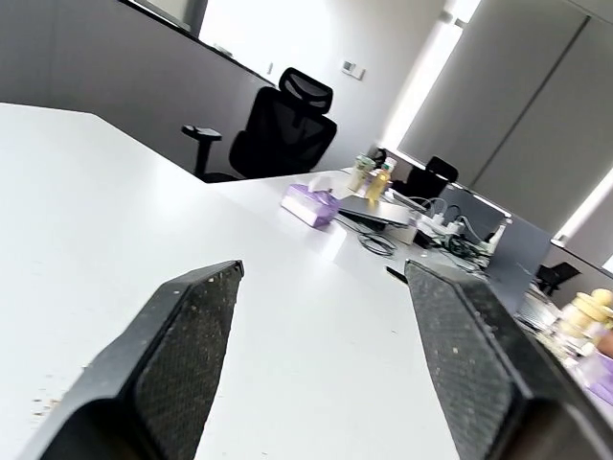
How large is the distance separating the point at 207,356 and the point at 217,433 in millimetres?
168

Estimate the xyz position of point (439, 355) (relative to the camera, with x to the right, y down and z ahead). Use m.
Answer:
(0.032, 0.027, 0.076)

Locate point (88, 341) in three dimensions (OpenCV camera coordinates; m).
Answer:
(-0.167, 0.068, 0.212)

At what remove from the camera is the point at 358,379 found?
31.5 centimetres

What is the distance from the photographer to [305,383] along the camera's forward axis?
27.4 centimetres

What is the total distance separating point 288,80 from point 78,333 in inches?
65.19

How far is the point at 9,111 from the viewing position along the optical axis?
42.6cm

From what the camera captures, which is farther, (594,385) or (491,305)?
(594,385)

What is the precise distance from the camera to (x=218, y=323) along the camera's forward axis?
0.274 feet

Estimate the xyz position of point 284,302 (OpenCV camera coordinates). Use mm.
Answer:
(-40, 67, 363)

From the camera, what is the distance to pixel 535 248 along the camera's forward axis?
2.542 ft

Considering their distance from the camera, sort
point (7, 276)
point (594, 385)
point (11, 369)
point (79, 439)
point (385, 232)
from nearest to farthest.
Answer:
point (79, 439) < point (11, 369) < point (7, 276) < point (594, 385) < point (385, 232)

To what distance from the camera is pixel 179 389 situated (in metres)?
0.061

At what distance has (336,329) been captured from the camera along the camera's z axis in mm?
368

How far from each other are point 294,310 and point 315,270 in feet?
0.405

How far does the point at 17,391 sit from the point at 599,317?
91.4cm

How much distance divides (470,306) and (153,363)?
6.4 cm

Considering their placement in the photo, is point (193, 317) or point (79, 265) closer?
point (193, 317)

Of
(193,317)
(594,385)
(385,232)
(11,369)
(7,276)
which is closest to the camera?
(193,317)

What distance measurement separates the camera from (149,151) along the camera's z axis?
55.3 centimetres

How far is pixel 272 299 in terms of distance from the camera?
0.357 meters

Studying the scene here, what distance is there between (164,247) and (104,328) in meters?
0.131

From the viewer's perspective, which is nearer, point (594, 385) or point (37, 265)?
point (37, 265)
